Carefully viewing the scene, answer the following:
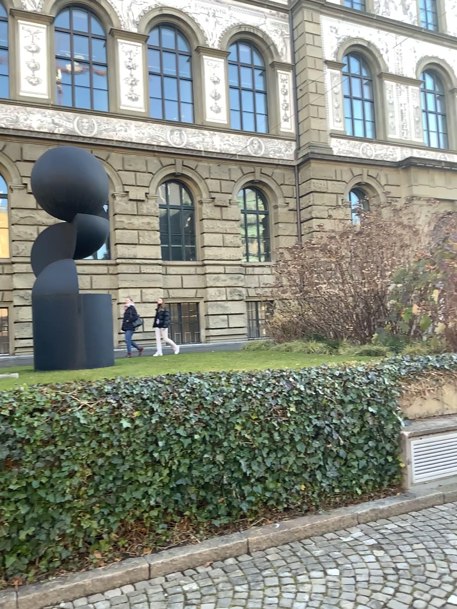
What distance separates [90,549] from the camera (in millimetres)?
3475

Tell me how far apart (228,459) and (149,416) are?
2.36 ft

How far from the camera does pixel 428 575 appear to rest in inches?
126

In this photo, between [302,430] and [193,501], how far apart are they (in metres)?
1.10

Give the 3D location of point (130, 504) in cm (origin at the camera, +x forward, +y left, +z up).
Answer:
(359, 69, -147)

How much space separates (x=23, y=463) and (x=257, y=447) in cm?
176

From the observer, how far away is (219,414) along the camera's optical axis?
4035 millimetres

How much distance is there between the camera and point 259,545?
11.9 feet

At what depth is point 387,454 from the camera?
182 inches

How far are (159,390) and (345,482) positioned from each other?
6.03ft

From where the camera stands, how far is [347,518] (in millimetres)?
4043

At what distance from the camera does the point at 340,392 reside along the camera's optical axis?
4586 mm

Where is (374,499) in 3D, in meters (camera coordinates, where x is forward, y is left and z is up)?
(4.37, -1.26, -1.74)

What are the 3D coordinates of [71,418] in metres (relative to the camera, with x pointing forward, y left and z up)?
(3.52, 1.09, -0.84)

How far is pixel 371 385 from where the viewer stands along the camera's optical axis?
4.69 metres

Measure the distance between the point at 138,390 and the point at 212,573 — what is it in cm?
136

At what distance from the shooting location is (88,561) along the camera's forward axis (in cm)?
343
